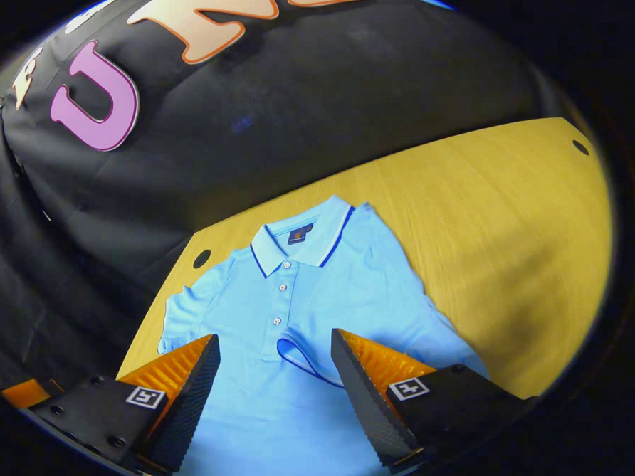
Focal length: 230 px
Operator: The shirt at (315, 298) farther than the sleeve at (307, 358) by?
Robot: roughly 6.3 cm
Operator: What is the depth value of the surface at (120, 245)?
Robot: roughly 47.3 cm
Operator: So how far away from us is the surface at (174, 221) in this picture?
Robot: roughly 49.5 cm
Operator: Please tell me the depth of the surface at (291, 198) as seen from the camera.
Robot: roughly 42.9 cm
